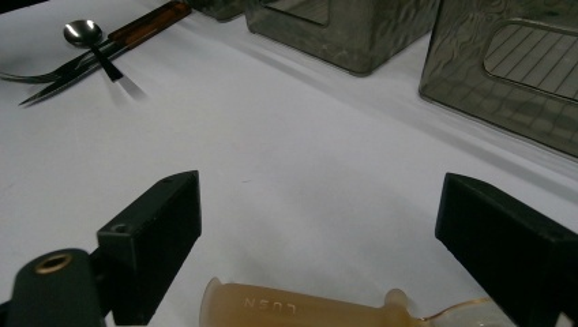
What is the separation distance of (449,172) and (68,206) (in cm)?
22.0

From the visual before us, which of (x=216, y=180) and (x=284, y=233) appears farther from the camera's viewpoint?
(x=216, y=180)

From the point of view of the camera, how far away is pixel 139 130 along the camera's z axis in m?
0.216

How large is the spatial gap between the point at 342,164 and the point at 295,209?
4.1 cm

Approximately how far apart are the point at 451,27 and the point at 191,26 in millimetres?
270

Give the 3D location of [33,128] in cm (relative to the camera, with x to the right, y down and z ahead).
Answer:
(-20.0, -2.7, 23.0)

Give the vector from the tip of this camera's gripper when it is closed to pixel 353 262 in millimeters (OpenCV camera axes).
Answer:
(21, 39, 23)

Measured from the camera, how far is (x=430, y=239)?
5.48 inches

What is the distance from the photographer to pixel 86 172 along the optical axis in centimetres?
19.2

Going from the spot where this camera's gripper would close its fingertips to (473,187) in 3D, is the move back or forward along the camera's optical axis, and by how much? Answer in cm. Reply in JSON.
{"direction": "back", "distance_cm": 3.1}

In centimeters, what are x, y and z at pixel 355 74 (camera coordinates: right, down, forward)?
(5.2, -7.0, 23.2)

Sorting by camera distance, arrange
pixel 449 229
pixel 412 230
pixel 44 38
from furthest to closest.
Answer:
pixel 44 38 → pixel 412 230 → pixel 449 229

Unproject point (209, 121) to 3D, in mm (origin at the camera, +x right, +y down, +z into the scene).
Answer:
(-57, -30, 214)

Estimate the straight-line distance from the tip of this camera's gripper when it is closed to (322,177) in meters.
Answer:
0.059

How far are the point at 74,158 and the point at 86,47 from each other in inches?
7.14

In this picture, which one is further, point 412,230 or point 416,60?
point 416,60

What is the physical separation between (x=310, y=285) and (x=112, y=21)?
1.318 ft

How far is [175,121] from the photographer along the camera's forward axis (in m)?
0.218

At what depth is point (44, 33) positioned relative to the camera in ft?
1.174

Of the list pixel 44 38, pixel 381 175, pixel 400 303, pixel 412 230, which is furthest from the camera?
pixel 44 38

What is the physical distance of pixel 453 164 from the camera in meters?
0.167

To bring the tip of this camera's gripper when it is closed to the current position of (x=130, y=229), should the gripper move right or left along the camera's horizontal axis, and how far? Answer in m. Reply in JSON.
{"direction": "left", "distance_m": 0.041}

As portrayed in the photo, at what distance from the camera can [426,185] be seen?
0.159 metres

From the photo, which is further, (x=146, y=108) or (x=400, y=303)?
(x=146, y=108)

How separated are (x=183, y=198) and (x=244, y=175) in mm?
98

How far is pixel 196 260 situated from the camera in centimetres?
14.3

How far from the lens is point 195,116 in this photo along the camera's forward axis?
220mm
